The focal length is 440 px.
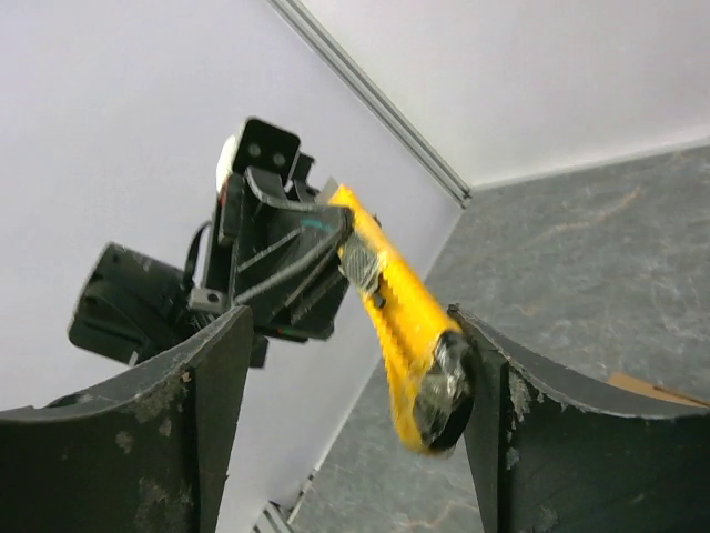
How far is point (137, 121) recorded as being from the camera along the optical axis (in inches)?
25.77

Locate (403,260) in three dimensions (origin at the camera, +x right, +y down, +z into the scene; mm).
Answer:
(17, -2, 150)

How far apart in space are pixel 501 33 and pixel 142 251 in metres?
0.62

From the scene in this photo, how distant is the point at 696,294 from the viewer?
44.2 centimetres

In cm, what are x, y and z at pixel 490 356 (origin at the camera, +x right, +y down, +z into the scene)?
(3.4, 2.2, 10.5)

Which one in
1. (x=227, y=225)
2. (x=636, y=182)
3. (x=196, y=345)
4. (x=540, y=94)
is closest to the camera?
(x=196, y=345)

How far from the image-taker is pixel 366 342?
33.55 inches

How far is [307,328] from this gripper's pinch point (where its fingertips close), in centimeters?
9.0

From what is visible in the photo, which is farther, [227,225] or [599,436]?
[227,225]

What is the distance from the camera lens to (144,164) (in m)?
0.66

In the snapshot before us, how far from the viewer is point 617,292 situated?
510 mm

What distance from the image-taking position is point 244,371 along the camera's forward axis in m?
0.14

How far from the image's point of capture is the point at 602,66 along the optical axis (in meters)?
0.57

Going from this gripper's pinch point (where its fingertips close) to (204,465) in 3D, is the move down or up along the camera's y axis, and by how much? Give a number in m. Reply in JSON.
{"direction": "down", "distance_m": 0.030}

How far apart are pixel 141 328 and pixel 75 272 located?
433mm

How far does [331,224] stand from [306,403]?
673mm

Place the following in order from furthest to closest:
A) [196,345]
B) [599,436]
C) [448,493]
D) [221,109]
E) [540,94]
[221,109], [540,94], [448,493], [196,345], [599,436]

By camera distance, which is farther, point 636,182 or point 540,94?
point 540,94

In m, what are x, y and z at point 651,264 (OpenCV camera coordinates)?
(0.347, -0.003, 0.498)

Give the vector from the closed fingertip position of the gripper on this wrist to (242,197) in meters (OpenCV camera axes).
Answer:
(-0.064, -0.060, 0.110)

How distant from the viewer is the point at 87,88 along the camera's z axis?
24.55 inches

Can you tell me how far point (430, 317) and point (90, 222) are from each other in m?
0.65

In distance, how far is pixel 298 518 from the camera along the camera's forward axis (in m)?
0.68

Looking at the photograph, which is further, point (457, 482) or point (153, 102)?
point (153, 102)

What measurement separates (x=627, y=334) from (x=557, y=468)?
0.48 m

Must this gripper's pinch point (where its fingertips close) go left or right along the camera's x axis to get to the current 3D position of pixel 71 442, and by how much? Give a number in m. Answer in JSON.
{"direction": "left", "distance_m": 0.034}

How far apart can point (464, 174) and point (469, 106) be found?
18.7 cm
